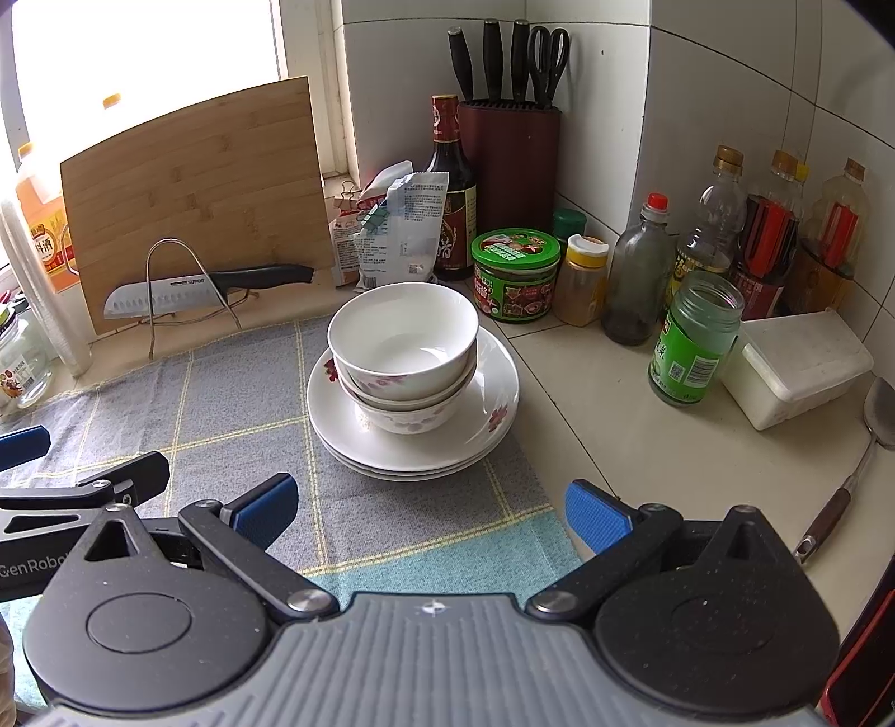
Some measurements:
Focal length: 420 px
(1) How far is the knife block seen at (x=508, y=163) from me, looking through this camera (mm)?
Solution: 456mm
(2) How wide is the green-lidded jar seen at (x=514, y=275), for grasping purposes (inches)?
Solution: 3.7in
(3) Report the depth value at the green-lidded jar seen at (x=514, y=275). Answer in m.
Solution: 0.430m
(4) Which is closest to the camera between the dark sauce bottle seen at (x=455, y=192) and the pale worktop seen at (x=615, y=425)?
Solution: the pale worktop
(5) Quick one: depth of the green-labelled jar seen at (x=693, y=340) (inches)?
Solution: 12.6in
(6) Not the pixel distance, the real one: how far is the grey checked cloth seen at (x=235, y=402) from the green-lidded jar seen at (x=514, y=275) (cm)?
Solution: 32.6cm
